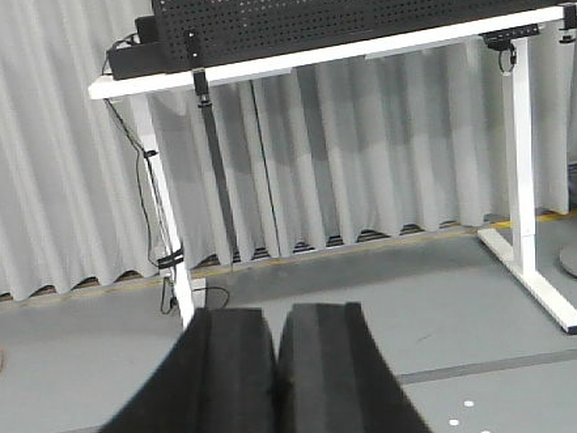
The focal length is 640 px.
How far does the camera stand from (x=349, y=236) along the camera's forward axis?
238.0 cm

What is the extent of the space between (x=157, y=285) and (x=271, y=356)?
229.8 centimetres

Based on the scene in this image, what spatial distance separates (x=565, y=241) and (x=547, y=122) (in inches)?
16.72

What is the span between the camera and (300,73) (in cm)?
217.0

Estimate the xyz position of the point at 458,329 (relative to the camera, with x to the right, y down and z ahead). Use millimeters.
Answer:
(473, 312, 1831)

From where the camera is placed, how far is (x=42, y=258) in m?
2.359

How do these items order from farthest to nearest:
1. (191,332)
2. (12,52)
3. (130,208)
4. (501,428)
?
(130,208) → (12,52) → (501,428) → (191,332)

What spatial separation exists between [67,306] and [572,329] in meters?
1.631

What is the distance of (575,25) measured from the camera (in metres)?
1.479

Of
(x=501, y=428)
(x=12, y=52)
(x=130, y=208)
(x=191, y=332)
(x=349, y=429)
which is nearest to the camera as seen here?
(x=349, y=429)

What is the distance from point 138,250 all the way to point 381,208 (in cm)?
90.8

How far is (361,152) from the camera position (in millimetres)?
2322

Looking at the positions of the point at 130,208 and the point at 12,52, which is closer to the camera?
the point at 12,52

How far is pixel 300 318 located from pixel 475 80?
2276 mm

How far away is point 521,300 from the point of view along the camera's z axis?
6.290 feet

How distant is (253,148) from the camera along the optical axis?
2.232 m

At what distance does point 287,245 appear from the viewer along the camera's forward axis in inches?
93.31

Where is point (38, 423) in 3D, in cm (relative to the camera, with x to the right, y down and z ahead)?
(-64.9, 53.6, 170.4)

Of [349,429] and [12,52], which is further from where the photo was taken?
[12,52]

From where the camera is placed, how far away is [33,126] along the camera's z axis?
219.3 cm

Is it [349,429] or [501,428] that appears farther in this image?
[501,428]

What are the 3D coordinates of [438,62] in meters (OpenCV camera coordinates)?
(0.519, -0.535, 2.220)

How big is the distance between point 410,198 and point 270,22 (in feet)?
3.717
